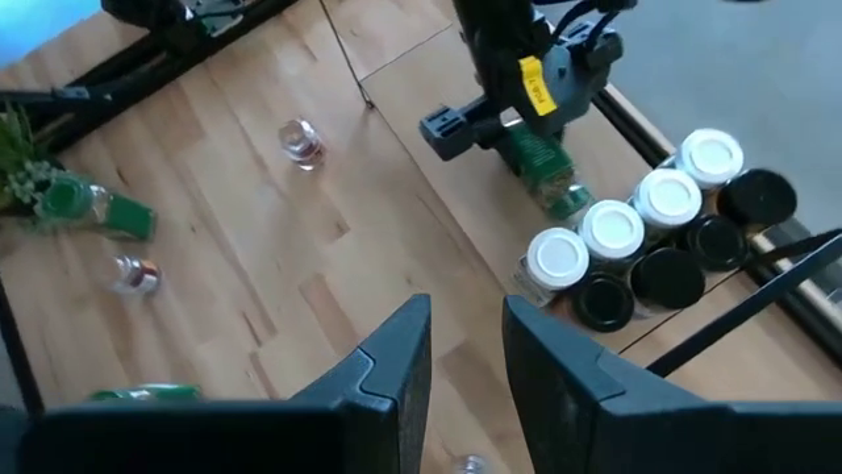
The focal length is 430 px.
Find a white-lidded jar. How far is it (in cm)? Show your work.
Pixel: (708, 158)
Opposite edges: (686, 140), (731, 178)
Size in pixels = √((731 - 686)² + (178 - 140)²) = 59 px
Actual size ≈ 4.3 cm
Distance from the camera = focal length × actual size / size in pixels = 430 × 4.3 / 59 = 31.3 cm
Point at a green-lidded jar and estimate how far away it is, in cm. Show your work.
Pixel: (76, 203)
Opposite edges: (93, 228), (105, 187)
Size in pixels = √((105 - 93)² + (228 - 187)²) = 43 px
Actual size ≈ 4.6 cm
Distance from the camera = focal length × actual size / size in pixels = 430 × 4.6 / 43 = 46.0 cm
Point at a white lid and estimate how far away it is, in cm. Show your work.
Pixel: (557, 254)
Opposite edges: (526, 258), (588, 258)
Size in pixels = 588 - 526 = 62 px
Actual size ≈ 4.5 cm
Distance from the camera = focal length × actual size / size in pixels = 430 × 4.5 / 62 = 31.2 cm
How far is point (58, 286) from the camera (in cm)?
52.8
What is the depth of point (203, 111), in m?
0.57
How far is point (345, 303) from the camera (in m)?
0.48
